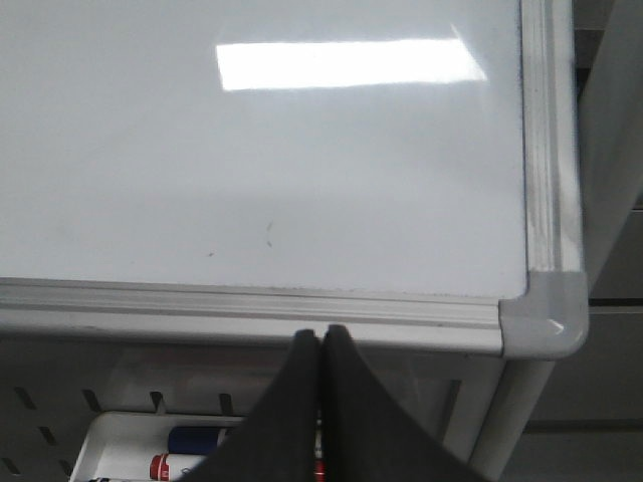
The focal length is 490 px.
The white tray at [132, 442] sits 0.302 meters from the camera.
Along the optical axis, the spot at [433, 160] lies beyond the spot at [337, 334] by 0.087 meters.
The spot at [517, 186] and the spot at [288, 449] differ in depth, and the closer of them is the spot at [288, 449].
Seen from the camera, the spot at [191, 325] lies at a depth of 0.180 meters.
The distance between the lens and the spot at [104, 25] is 0.204 meters.
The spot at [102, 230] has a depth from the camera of 0.194 meters.
